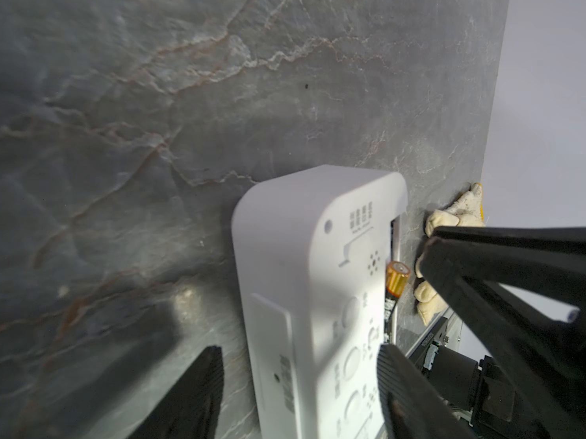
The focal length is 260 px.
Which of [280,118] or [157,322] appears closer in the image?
[157,322]

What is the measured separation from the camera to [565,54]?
1.510 ft

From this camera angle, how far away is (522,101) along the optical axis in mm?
495

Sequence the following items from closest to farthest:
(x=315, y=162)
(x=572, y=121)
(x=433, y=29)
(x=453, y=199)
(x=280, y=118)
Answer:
1. (x=280, y=118)
2. (x=315, y=162)
3. (x=433, y=29)
4. (x=453, y=199)
5. (x=572, y=121)

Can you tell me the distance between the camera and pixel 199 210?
10.0 centimetres

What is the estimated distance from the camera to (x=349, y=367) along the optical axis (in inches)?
4.17

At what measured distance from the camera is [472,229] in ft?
0.318

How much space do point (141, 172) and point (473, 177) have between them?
1.777ft

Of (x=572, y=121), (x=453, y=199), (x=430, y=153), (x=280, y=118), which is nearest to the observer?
(x=280, y=118)

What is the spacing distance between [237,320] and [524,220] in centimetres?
63.2

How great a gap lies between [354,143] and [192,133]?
0.109m

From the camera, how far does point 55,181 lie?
6.9 cm

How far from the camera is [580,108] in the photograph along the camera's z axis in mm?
462

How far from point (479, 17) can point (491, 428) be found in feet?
1.518

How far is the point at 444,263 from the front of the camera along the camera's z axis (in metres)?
0.097

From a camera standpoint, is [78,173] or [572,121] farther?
[572,121]

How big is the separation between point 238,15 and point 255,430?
7.22 inches

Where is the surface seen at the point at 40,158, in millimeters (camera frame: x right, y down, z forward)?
(-64, -15, 67)

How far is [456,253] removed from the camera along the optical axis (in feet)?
0.311

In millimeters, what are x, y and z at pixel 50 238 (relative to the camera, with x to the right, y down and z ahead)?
(-64, 4, 71)

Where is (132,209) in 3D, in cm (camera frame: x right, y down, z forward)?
(-5.0, -0.3, 8.4)

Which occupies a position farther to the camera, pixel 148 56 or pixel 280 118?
pixel 280 118

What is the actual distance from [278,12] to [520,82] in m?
0.601
